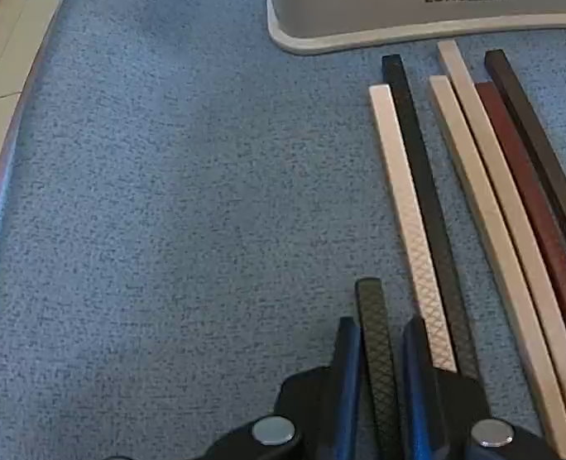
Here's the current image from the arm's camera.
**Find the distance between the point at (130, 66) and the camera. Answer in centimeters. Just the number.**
16.3

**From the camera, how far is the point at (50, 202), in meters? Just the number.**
0.134

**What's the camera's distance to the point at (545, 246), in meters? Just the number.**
0.124

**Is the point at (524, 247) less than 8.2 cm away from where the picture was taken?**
No

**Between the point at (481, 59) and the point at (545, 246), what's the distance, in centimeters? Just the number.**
7.6

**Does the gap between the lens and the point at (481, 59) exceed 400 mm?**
No

